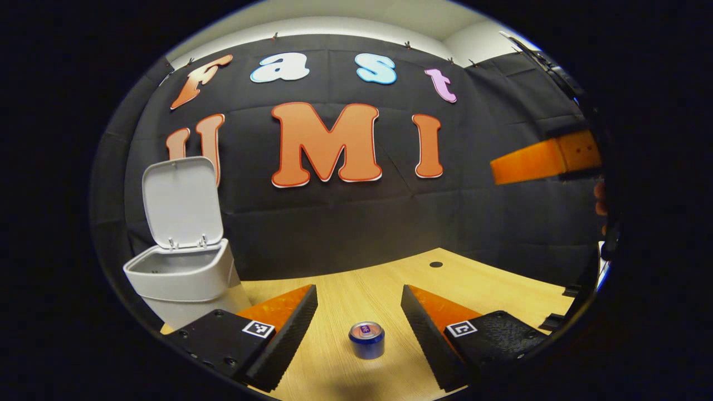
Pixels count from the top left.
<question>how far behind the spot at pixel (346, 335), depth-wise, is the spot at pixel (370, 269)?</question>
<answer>37.3 centimeters.</answer>
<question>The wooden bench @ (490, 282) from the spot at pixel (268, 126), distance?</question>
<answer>100.9 centimeters.</answer>
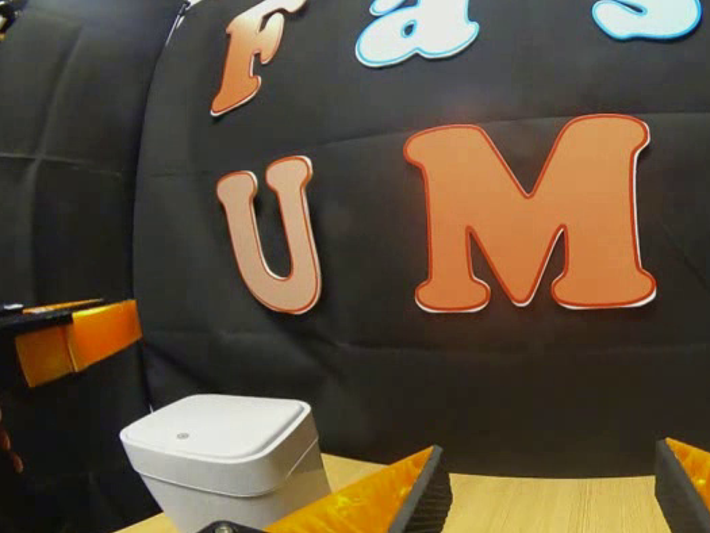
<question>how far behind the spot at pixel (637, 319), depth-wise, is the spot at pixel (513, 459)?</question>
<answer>13.2 centimeters.</answer>
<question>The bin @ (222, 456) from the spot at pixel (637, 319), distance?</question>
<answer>55.2 centimeters.</answer>
